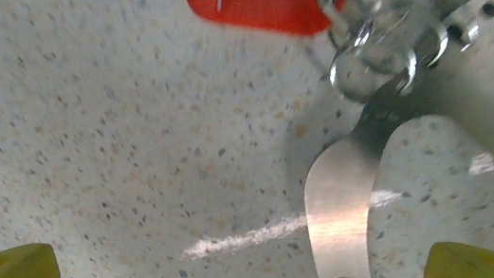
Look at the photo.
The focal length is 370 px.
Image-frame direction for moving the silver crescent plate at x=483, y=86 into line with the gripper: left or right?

left

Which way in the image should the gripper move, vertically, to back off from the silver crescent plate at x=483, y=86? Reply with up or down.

down

